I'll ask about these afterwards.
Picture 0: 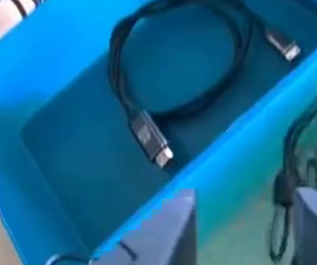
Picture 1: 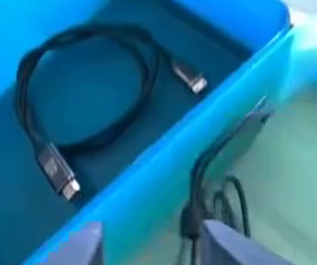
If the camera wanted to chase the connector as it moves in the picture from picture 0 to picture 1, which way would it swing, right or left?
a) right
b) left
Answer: b
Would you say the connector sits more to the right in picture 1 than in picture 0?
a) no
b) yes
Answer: a
